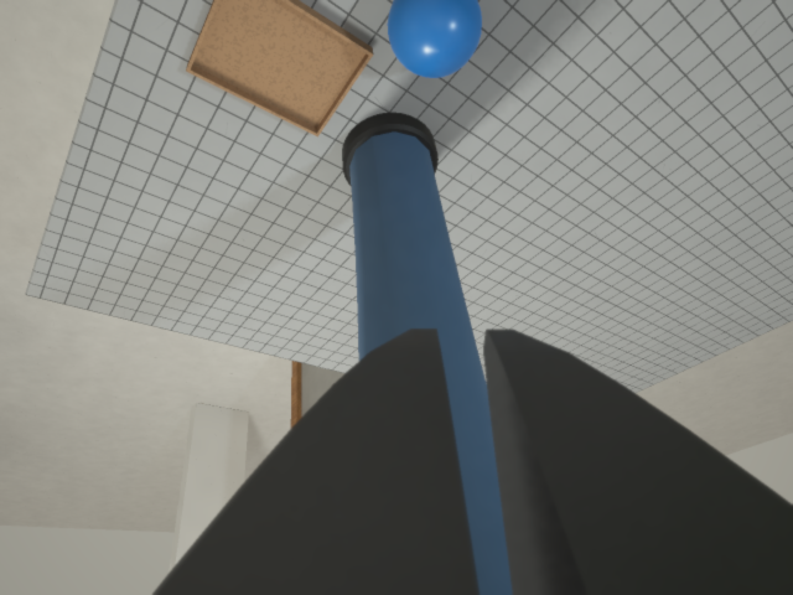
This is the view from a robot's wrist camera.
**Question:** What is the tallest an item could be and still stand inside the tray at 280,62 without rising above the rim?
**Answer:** ~0.8 centimetres

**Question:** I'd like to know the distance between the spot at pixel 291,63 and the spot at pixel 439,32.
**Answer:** ~13.1 centimetres

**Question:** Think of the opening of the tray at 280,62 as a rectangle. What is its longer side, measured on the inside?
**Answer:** ~10.9 centimetres

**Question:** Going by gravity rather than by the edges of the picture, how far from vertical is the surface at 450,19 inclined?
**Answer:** ~55 degrees

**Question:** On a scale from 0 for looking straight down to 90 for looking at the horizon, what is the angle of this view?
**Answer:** ~54 degrees

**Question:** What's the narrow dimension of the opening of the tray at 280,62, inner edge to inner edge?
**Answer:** ~8.3 centimetres

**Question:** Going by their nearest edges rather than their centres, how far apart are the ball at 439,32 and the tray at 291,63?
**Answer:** ~2.3 centimetres

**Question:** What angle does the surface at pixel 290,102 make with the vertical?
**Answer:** ~90 degrees

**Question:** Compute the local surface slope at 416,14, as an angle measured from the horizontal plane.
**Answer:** ~50 degrees

